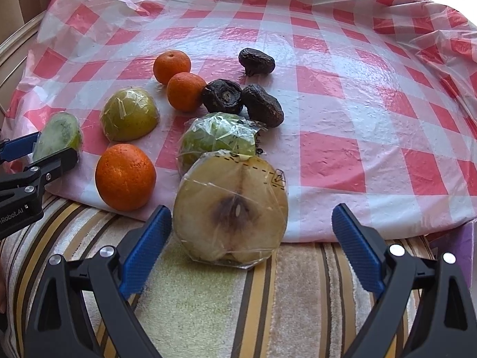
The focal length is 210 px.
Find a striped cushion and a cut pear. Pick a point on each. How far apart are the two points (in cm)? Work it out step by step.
Striped cushion: pixel (294, 312), depth ≈ 8.8 cm
Cut pear: pixel (231, 202), depth ≈ 10.1 cm
Difference across the image ≈ 7.0 cm
Depth difference = 10.1 - 8.8 = 1.3 cm
Total distance = √(difference across the image² + depth difference²) = √(7.0² + 1.3²) = 7.1 cm
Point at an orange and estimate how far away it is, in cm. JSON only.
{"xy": [124, 172], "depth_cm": 11.2}
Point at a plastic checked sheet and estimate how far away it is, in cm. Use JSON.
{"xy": [386, 84], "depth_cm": 25.1}
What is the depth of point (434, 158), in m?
0.176
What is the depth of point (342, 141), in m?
0.179
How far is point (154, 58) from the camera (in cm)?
25.1
